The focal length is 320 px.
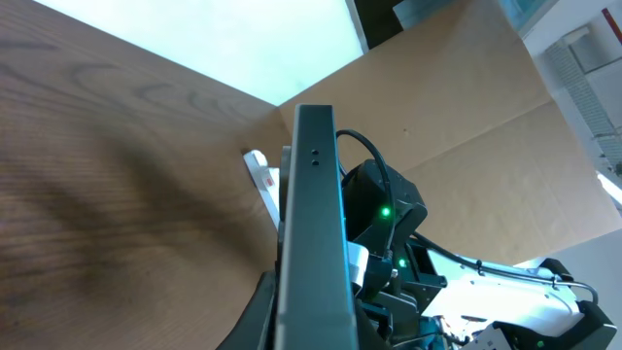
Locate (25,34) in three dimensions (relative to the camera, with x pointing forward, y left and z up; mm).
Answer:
(363, 334, 163)

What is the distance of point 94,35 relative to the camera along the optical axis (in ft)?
1.527

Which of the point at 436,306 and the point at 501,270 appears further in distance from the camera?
the point at 501,270

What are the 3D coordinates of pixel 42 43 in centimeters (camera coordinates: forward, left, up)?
(37.7, 32.7, 15.9)

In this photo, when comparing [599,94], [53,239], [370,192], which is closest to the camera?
[370,192]

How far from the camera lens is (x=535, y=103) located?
36.25 inches

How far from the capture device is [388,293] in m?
0.277

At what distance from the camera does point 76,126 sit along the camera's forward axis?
36.7 centimetres

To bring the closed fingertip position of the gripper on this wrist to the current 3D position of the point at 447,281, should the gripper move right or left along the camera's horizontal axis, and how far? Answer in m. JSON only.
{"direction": "right", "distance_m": 0.134}

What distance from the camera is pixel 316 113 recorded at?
0.120 meters

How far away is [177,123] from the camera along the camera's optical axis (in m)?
0.555

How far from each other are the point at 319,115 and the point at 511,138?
40.31 inches

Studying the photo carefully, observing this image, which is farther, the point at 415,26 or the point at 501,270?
the point at 415,26

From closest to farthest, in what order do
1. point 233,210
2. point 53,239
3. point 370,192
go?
1. point 370,192
2. point 53,239
3. point 233,210

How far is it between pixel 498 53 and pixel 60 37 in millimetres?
1051

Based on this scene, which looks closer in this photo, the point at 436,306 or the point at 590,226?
the point at 436,306

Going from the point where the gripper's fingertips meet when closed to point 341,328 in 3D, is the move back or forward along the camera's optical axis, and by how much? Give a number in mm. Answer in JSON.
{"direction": "back", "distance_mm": 32}

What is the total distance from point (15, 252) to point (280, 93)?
35.35 inches

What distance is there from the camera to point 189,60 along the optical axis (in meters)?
0.669

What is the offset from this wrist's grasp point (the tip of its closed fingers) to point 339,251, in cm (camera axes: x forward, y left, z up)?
(-1.9, -0.7, 1.5)

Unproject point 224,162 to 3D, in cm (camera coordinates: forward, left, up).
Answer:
(64.3, 18.2, 2.6)

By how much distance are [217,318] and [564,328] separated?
16.54 inches

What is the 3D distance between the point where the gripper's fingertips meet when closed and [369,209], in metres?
0.163

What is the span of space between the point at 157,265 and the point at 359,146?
0.800 metres

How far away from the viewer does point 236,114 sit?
81.3 cm

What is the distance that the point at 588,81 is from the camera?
283.0 centimetres

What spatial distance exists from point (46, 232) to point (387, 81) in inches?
38.51
